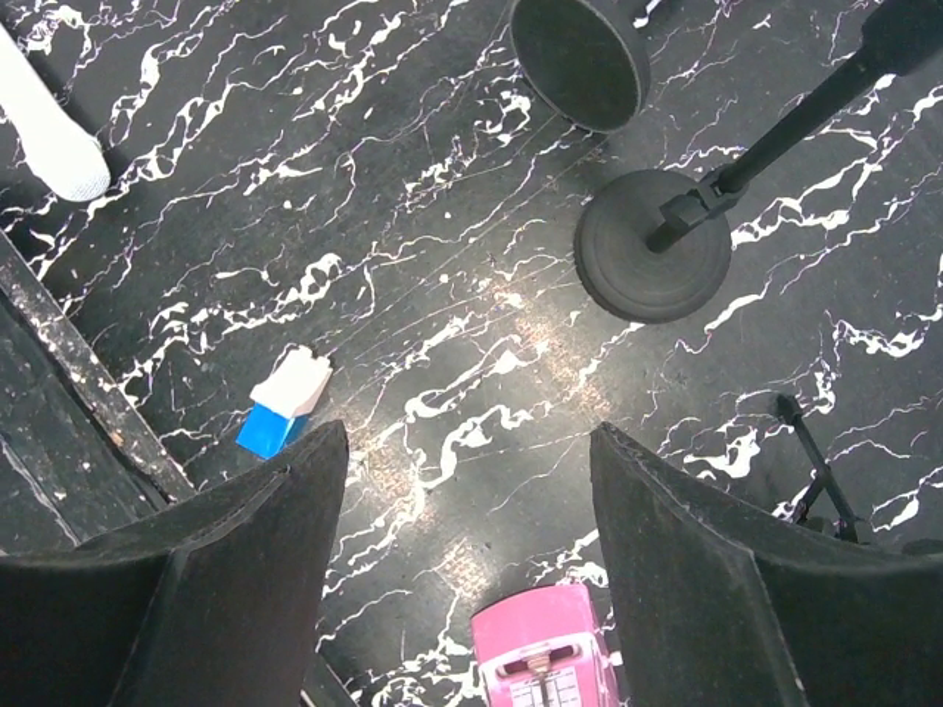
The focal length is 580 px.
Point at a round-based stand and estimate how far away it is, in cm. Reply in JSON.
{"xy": [643, 286], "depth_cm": 42.1}
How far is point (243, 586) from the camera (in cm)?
8.3
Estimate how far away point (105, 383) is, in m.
0.459
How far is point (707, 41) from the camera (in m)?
0.439
